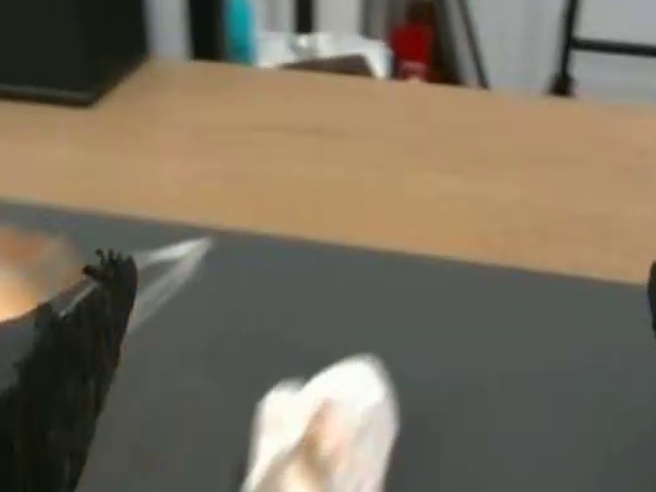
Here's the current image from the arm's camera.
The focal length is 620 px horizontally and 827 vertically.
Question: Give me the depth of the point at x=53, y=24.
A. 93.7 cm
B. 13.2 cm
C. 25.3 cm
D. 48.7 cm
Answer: D. 48.7 cm

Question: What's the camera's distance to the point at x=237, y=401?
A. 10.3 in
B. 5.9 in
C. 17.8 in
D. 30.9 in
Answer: A. 10.3 in

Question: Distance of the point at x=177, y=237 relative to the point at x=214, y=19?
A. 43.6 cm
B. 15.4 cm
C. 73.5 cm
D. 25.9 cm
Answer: A. 43.6 cm

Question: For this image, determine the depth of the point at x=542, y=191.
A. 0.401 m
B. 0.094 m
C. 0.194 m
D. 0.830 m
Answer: A. 0.401 m

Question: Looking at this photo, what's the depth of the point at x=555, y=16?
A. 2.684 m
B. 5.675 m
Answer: A. 2.684 m

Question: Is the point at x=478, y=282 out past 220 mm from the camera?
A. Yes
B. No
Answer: A. Yes

